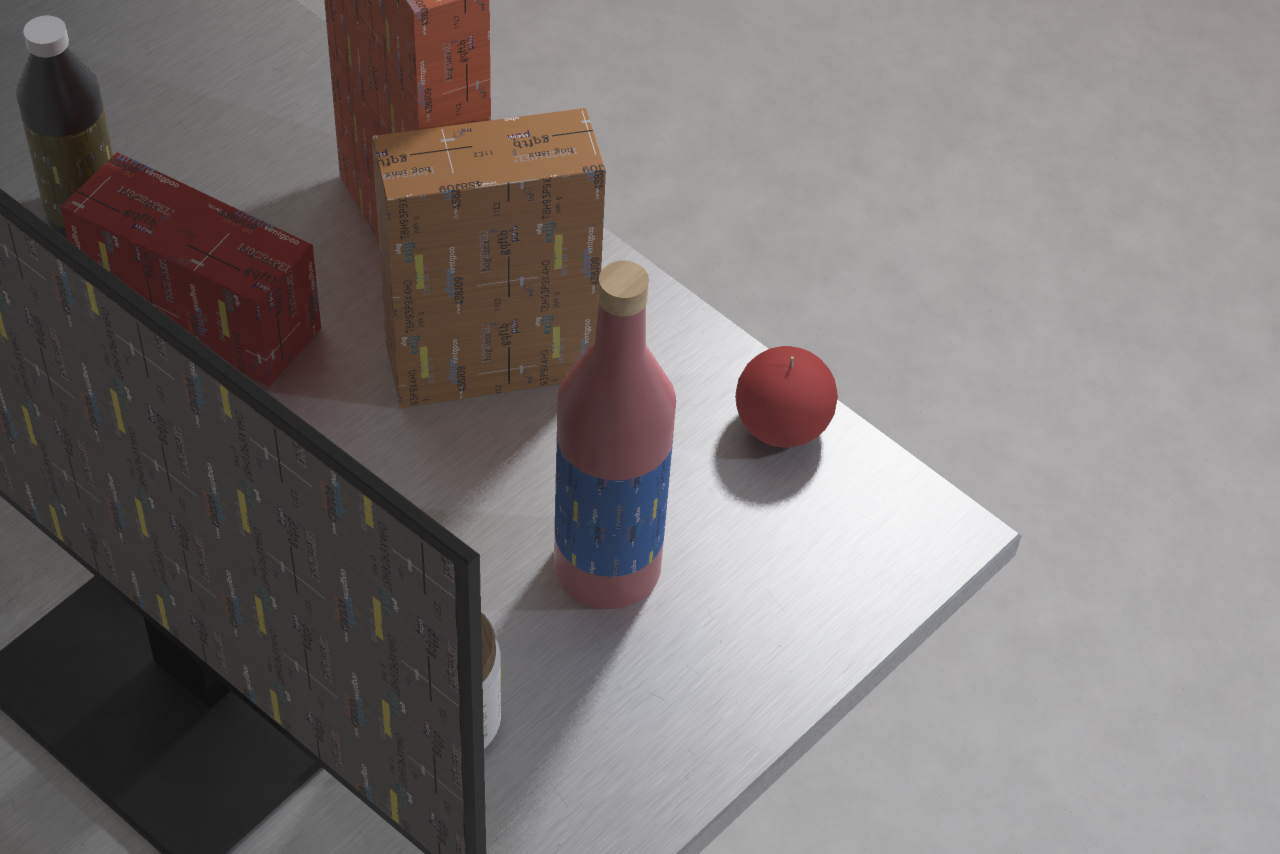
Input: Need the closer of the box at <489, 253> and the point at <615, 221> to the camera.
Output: The box at <489, 253> is closer.
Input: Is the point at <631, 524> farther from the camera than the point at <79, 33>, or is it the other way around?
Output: The point at <79, 33> is more distant.
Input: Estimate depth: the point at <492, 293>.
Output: Maybe 158 cm.
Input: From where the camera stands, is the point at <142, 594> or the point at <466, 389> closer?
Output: The point at <142, 594>, by the look of it.
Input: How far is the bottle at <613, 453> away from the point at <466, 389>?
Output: Straight line: 27 cm.
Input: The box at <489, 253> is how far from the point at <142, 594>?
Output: Estimated: 34 cm.
